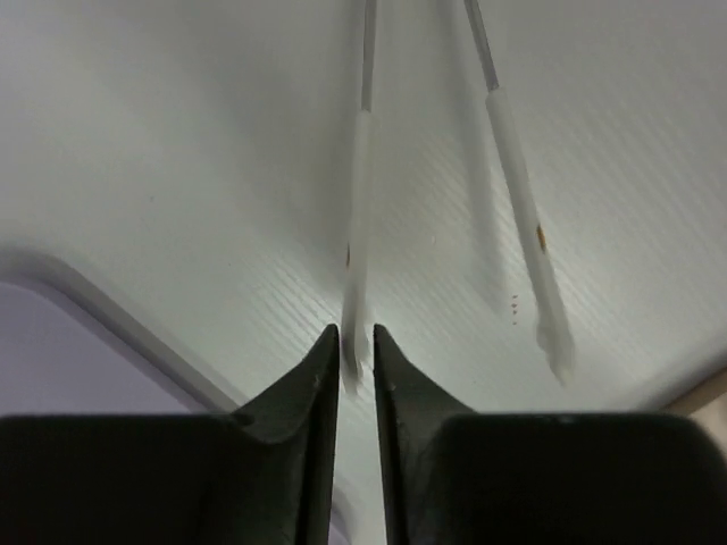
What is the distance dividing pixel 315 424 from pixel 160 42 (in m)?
0.145

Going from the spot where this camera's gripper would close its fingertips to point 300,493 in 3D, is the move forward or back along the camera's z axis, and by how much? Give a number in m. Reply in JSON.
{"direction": "back", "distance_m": 0.093}

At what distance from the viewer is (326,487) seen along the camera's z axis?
9.2 cm

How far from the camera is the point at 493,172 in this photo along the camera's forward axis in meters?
0.165

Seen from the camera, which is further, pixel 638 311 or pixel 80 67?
pixel 638 311

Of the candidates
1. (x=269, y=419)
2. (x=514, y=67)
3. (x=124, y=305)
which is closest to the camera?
(x=269, y=419)

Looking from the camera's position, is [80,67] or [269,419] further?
[80,67]

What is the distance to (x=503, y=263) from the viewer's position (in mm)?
177

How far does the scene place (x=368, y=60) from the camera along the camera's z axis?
0.153m

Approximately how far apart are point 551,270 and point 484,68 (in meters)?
0.082

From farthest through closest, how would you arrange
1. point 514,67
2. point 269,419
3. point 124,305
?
point 124,305
point 514,67
point 269,419

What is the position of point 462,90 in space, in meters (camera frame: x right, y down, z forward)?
(0.036, -0.065, 0.156)

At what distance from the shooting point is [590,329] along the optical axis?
0.611ft

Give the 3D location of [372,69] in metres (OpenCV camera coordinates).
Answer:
(0.004, -0.071, 0.154)

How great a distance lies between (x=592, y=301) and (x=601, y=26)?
4.02 inches

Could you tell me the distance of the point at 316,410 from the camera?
0.081 metres

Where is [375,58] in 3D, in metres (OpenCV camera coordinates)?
(0.005, -0.075, 0.153)

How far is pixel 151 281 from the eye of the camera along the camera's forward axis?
180 millimetres

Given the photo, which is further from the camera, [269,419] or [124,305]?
[124,305]

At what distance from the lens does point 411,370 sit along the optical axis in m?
0.103

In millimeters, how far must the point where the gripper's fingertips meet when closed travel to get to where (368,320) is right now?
37

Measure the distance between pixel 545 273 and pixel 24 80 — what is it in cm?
20.8

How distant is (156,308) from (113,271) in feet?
0.073

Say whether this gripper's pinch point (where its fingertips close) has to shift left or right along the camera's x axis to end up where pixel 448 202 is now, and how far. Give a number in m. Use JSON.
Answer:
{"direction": "right", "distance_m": 0.035}

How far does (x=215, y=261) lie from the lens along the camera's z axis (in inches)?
6.99

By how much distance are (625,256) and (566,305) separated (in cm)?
3.0

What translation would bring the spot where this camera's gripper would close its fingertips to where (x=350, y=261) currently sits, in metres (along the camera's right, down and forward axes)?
(-0.002, -0.025, 0.028)
